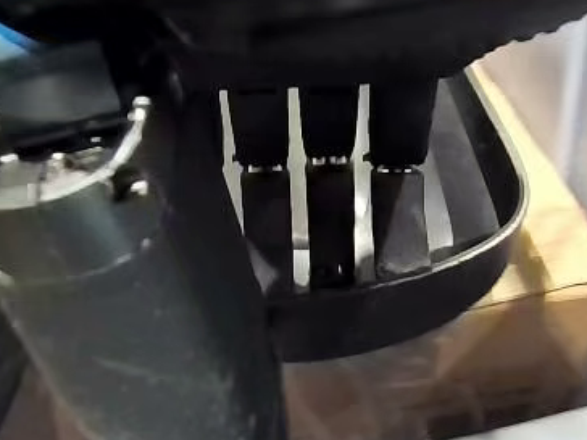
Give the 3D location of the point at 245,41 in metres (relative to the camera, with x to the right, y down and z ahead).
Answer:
(-0.006, -0.023, 0.060)

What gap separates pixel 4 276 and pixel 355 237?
0.087 metres

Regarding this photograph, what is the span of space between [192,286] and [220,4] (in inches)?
1.46

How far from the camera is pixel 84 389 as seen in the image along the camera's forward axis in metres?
0.069

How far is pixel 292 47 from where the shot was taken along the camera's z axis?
0.201 ft

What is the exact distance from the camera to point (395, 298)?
0.393 feet

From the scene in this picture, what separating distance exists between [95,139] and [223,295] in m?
0.030

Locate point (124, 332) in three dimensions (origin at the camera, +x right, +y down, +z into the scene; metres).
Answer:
(-0.023, 0.015, 0.065)

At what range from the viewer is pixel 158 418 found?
0.075 m

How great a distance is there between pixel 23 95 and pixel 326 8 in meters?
0.038

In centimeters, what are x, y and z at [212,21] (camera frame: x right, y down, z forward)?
(-1.0, -2.4, 5.8)

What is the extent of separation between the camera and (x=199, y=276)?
0.069 metres

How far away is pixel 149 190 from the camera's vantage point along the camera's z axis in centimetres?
5.9

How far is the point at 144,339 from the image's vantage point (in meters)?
0.066

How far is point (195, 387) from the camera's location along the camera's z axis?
0.074 meters

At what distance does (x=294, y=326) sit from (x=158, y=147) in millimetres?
66

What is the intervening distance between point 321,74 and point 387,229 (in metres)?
0.069

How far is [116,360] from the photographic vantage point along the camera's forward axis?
0.218ft
